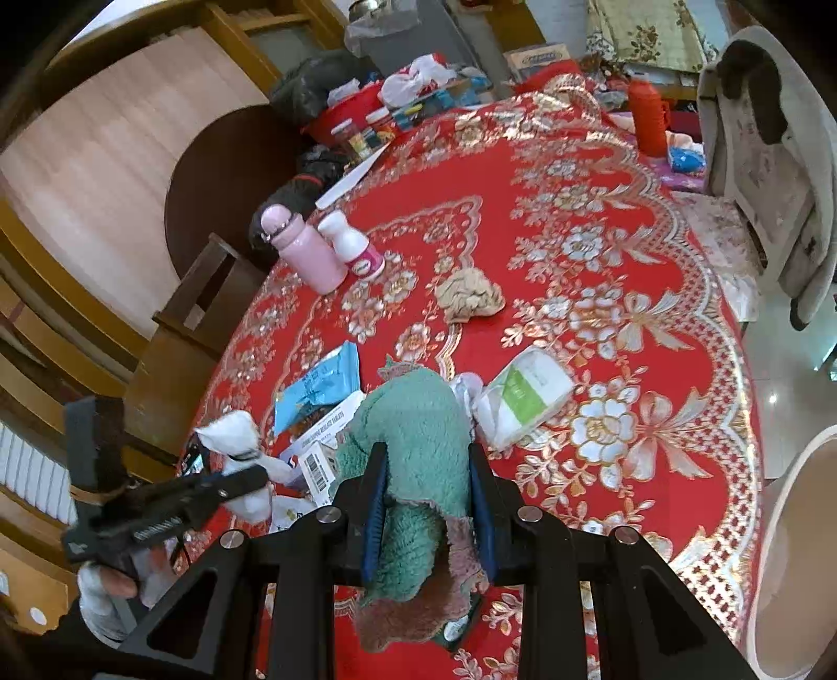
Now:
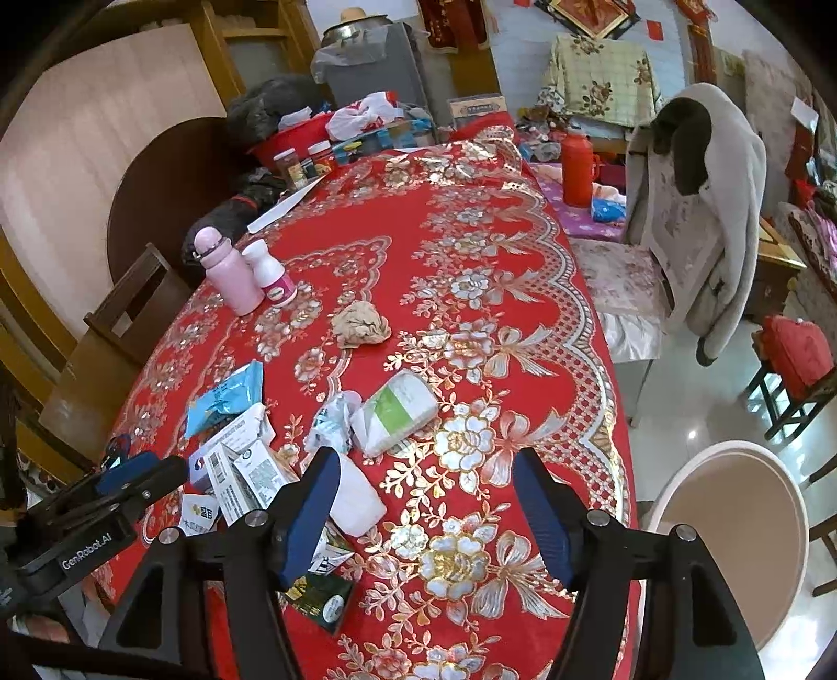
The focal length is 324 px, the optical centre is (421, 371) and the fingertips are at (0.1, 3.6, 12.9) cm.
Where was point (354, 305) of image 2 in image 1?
[459, 273]
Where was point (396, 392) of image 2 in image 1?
[525, 374]
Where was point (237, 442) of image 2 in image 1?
[336, 438]
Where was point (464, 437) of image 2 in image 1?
[603, 424]
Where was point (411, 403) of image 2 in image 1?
[545, 386]
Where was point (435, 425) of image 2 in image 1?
[570, 410]
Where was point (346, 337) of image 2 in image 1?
[455, 310]
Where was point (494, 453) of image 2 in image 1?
[636, 442]
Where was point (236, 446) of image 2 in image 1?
[335, 443]
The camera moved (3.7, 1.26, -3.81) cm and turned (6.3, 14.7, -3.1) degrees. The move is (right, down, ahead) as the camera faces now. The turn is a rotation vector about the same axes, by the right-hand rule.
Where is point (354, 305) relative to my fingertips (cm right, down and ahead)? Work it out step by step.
In image 1: (459, 273)
Lens distortion: too large to triangulate
Depth: about 35.0 cm
Right of the camera: about -7.4 cm
Down from the camera: about -7.4 cm
From the fingertips = (right, down, depth) - fingertips = (-7.4, -7.4, 35.0) - (0.1, 3.6, 12.9) = (-7.5, -11.0, 22.1) cm
If I closed now, would that point be between the fingertips? no
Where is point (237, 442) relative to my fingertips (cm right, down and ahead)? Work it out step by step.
In image 1: (336, 438)
Lens distortion: too large to triangulate
Depth: about 29.4 cm
Right of the camera: about -19.2 cm
Down from the camera: about 7.4 cm
From the fingertips = (right, down, depth) - fingertips = (-19.2, 7.4, 29.4) - (0.1, 3.6, 12.9) = (-19.3, 3.8, 16.5) cm
If I closed now, would that point be between the fingertips? no
